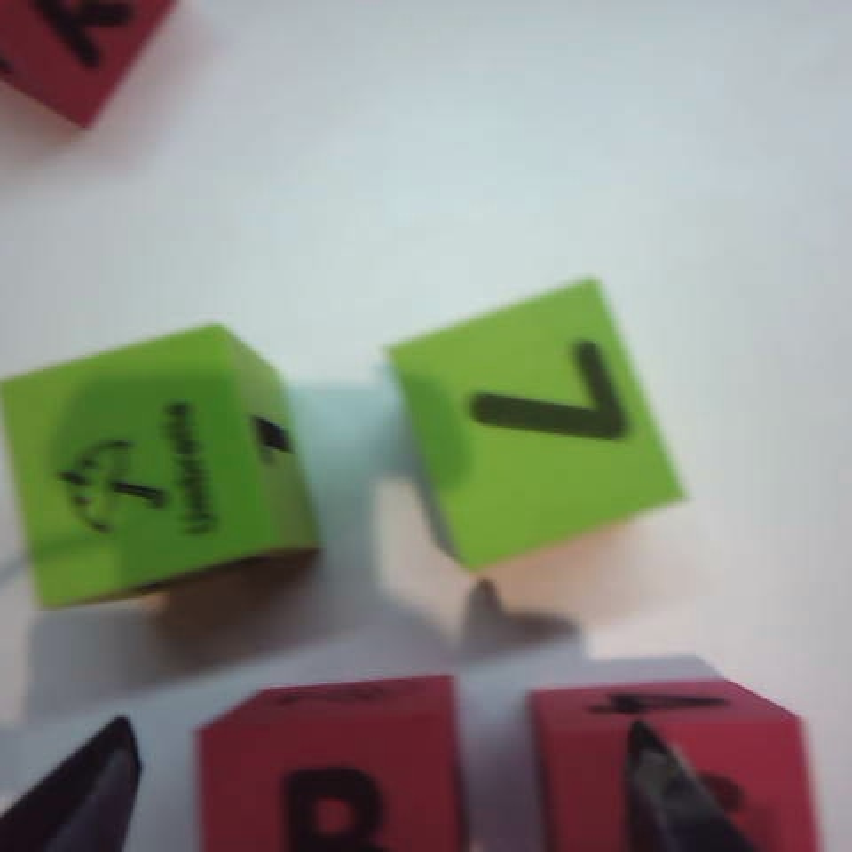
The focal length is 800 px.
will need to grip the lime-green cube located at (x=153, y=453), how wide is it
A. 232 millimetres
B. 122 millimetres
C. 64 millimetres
C
